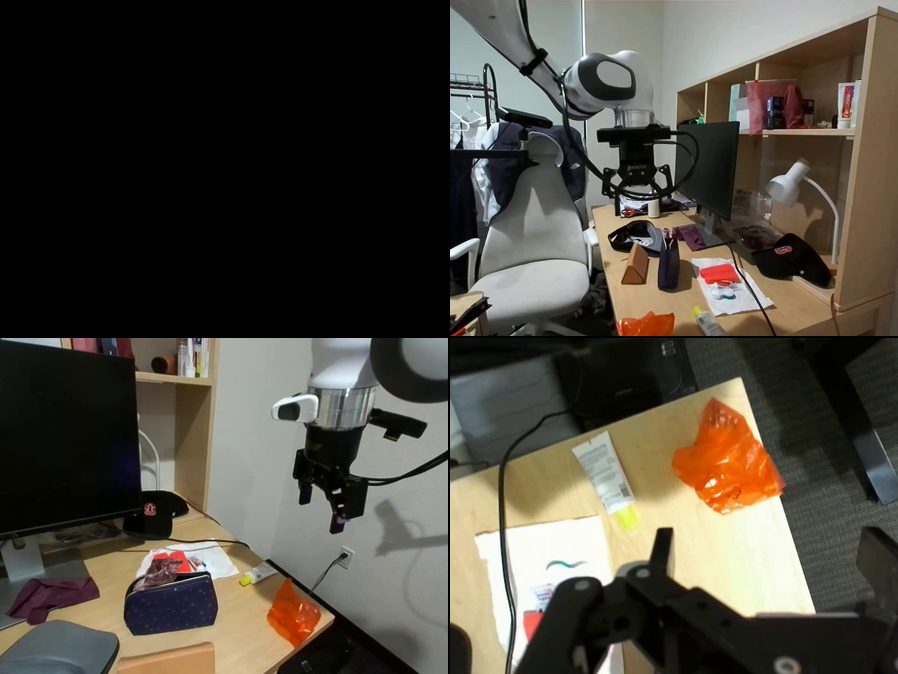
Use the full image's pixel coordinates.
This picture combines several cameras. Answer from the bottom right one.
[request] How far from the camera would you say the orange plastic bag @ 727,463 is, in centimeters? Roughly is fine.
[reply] approximately 40 cm
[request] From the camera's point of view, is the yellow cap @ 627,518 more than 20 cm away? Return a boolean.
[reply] true
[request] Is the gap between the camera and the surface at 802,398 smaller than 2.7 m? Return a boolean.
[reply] true
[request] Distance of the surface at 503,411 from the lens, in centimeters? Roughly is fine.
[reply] approximately 107 cm
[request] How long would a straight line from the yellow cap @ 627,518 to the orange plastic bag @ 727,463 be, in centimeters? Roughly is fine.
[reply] approximately 15 cm
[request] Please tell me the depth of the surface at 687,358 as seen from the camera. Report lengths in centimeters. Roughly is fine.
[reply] approximately 96 cm
